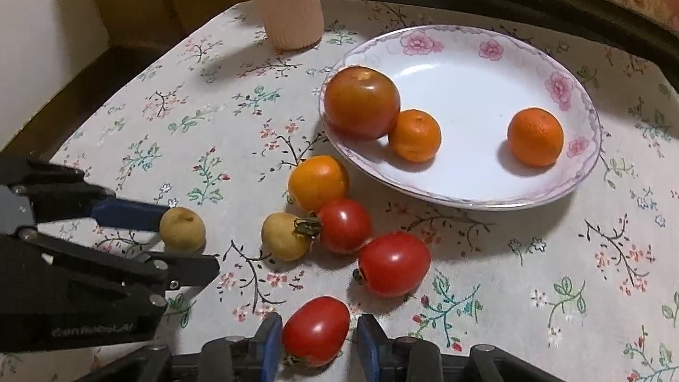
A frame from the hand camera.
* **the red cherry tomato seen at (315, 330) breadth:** 2.6 cm
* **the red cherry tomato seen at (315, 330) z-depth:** 14.9 cm
